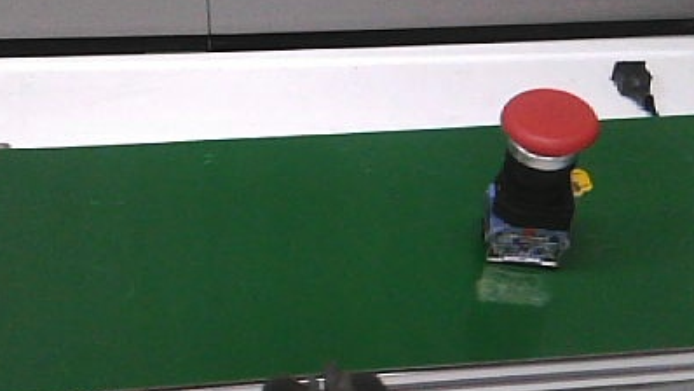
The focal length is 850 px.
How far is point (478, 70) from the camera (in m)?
0.602
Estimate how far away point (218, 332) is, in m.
0.354
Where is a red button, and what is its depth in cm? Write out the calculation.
Location: (546, 121)
Edge pixels: (503, 123), (598, 123)
Size in pixels = 598 - 503 = 95 px
True size ~ 3.7 cm
Depth = focal length * true size / size in pixels = 850 * 3.7 / 95 = 33.1 cm
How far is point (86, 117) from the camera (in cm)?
55.2
